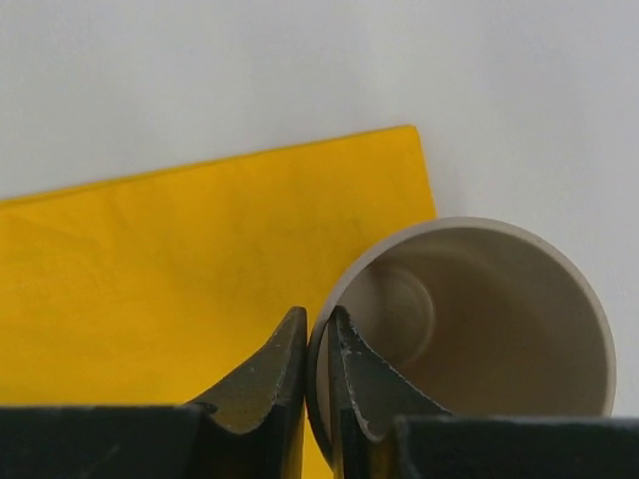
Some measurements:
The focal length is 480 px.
point (585, 53) further than 50 cm from cam
=> No.
how about point (495, 376), is it farther than 34 cm from the camera
=> No.
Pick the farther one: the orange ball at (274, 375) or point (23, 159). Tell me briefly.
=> This photo doesn't show any orange ball.
Does this frame include the cup?
=> Yes.
